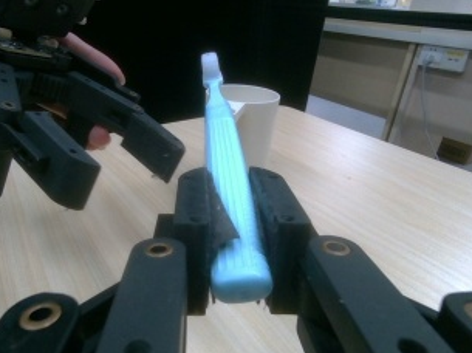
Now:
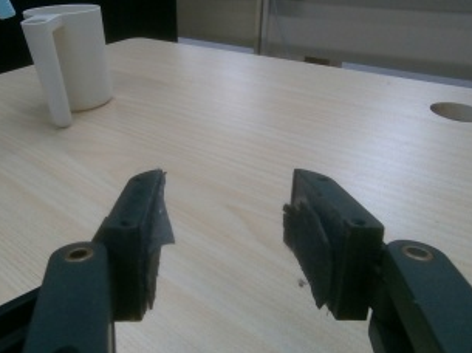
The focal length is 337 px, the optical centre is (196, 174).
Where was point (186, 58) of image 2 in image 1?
[339, 142]
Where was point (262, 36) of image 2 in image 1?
[399, 108]
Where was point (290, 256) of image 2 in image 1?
out of view
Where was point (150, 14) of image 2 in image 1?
[289, 74]
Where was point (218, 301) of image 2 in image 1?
out of view
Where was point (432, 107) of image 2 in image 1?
out of view
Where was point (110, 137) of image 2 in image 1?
hidden
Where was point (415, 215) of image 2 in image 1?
out of view
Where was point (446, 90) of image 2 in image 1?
out of view
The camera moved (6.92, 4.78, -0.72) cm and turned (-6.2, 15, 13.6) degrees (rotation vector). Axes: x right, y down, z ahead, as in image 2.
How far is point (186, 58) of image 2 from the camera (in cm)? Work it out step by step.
Same point in image 1: (339, 142)
Lens distortion: small
Corrected for the turn = (339, 142) rotated by (6.2, -15, -13.6) degrees = (231, 87)
Disparity in x = 231 − 186 = 45 px
Pixels from centre = 231 − 196 = 35 px
Depth = (focal length × move right − pixels from centre × move ahead) ÷ disparity = (337 × 6.92 − 35 × (-0.72)) ÷ 45 = (2332.04 − (-25.2)) ÷ 45 = 2357.24 ÷ 45 = 52.4 cm
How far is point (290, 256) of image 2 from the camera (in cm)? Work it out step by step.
Same point in image 1: out of view, so can't triangulate
Depth by eye ≈ 18.6 cm
